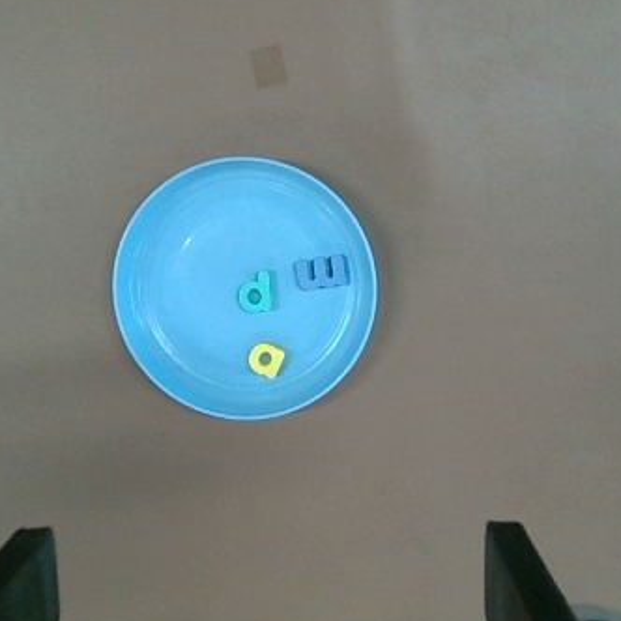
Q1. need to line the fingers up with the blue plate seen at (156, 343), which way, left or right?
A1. left

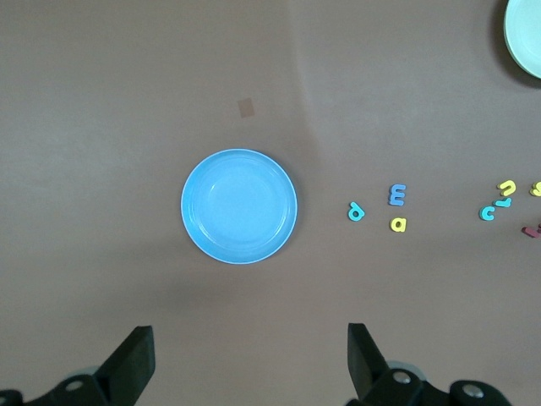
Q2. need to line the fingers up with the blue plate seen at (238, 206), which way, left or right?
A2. left

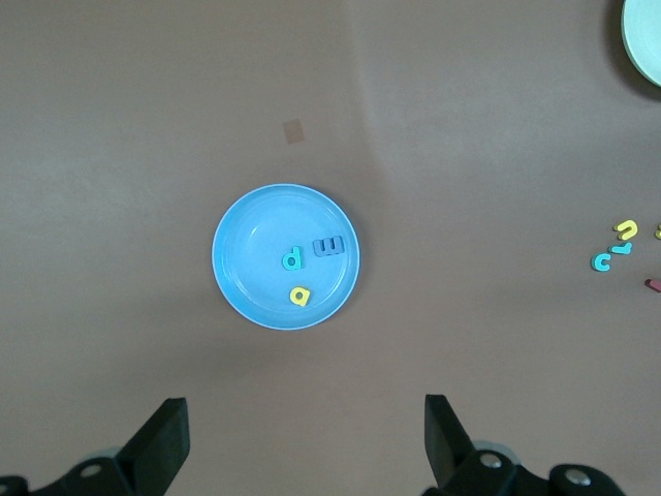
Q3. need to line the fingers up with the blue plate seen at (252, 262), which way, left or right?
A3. left

